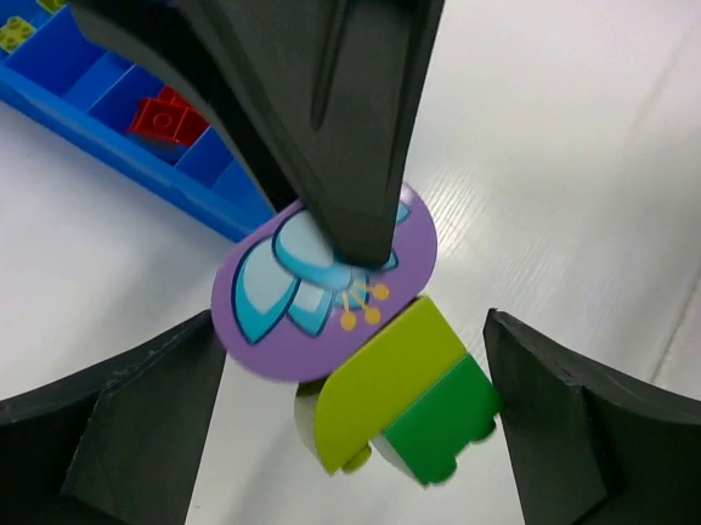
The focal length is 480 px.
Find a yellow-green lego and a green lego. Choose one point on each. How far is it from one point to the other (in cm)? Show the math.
Yellow-green lego: pixel (9, 37), depth ≈ 40.5 cm
Green lego: pixel (453, 415), depth ≈ 11.9 cm
Difference in the image plane ≈ 40.7 cm
Depth difference = 40.5 - 11.9 = 28.6 cm
Distance = √(difference in the image plane² + depth difference²) = √(40.7² + 28.6²) = 49.7 cm
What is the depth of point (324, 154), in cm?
11.2
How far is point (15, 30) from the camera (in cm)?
40.9
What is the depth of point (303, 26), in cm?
11.4
